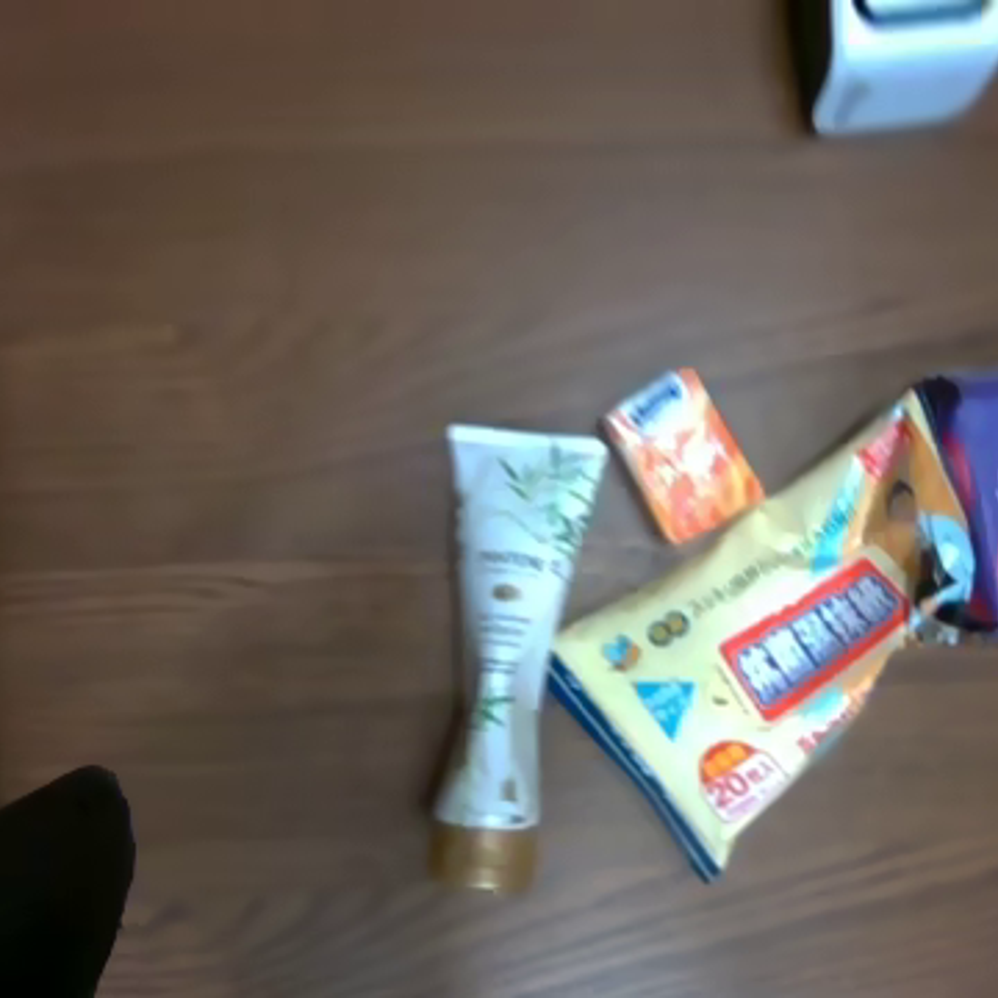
Input: Is the orange box at (672, 439) wider than 40 millimeters across? Write 1 for yes and 0 for no.
Output: 1
Input: Looking at the picture, would you say the orange box at (672, 439) is left or right of the white Pantene tube?
Output: Right
